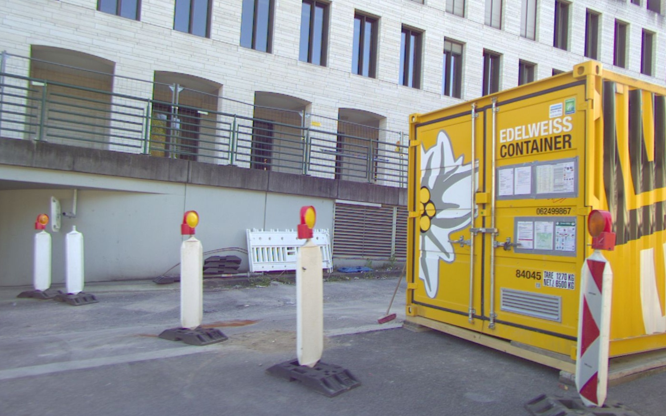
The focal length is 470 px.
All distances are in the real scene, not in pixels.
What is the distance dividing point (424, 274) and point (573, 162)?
2291 millimetres

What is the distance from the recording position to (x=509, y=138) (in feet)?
16.8

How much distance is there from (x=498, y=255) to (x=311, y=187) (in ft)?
23.7

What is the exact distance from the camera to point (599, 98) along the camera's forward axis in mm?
4384

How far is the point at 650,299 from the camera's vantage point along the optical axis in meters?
4.91

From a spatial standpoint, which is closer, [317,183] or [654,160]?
[654,160]

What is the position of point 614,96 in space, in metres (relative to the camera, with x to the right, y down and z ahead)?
(2.66, -1.02, 4.64)

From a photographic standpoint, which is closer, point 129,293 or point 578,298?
point 578,298

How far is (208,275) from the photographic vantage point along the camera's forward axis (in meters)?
10.2

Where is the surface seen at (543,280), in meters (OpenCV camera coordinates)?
(2.01, 0.67, 4.63)

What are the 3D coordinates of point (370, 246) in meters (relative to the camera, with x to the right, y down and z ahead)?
(1.04, 1.02, 13.07)

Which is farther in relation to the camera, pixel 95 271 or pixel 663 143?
pixel 95 271

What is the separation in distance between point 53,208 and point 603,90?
9573 millimetres

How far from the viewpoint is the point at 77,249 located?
8198 mm

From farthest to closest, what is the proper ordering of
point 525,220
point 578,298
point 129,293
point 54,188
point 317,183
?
point 317,183, point 54,188, point 129,293, point 525,220, point 578,298

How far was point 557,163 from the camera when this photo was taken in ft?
15.2

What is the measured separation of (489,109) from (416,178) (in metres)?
1.34

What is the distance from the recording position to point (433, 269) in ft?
19.6

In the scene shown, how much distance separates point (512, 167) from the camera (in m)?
5.05

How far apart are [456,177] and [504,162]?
2.30 feet

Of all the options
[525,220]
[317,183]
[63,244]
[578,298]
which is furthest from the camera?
[317,183]

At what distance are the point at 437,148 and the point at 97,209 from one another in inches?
289

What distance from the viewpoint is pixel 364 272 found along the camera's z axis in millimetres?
12066
